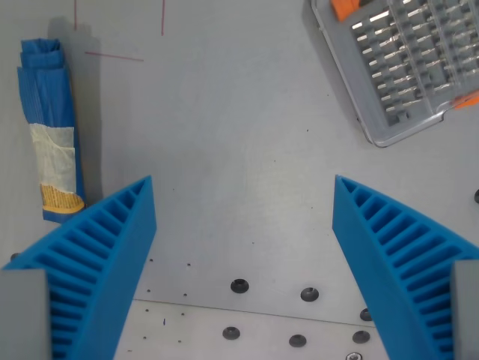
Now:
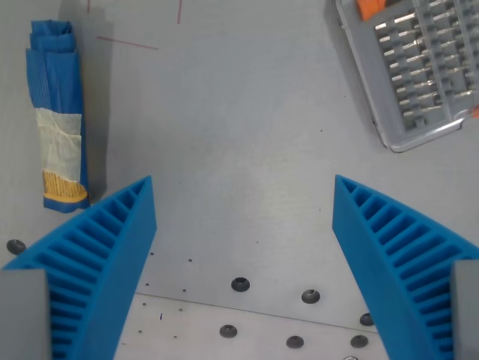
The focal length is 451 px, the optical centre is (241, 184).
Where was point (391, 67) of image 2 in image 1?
[370, 64]
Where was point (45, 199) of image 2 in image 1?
[44, 211]
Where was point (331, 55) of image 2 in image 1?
[312, 56]
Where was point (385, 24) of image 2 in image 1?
[361, 23]
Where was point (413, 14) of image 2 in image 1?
[387, 12]
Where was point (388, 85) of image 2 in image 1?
[368, 83]
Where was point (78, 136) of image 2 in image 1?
[72, 149]
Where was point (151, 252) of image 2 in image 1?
[150, 257]
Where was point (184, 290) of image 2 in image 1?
[185, 294]
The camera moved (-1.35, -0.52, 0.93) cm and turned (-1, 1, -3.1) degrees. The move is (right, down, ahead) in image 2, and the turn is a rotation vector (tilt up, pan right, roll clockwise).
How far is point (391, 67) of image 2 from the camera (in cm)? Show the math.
Same point in image 1: (370, 64)
Lens distortion: small
Corrected for the turn = (370, 64) rotated by (1, -1, 3.1) degrees = (369, 63)
Parallax in x = 369 - 391 = -22 px
Pixels from centre = 369 - 241 = 128 px
Depth = (focal length * move right - pixels from centre * move ahead) / parallax = (451 * (-1.35) - 128 * 0.93) / (-22) = (-608.85 - 119.04) / (-22) = -727.89 / (-22) = 33.1 cm
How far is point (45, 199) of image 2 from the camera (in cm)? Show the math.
Same point in image 1: (44, 211)
Lens distortion: small
Corrected for the turn = (44, 211) rotated by (1, -1, 3.1) degrees = (34, 192)
Parallax in x = 34 - 45 = -11 px
Pixels from centre = 34 - 241 = -207 px
Depth = (focal length * move right - pixels from centre * move ahead) / parallax = (451 * (-1.35) - (-207) * 0.93) / (-11) = (-608.85 - (-192.51)) / (-11) = -416.34 / (-11) = 37.8 cm
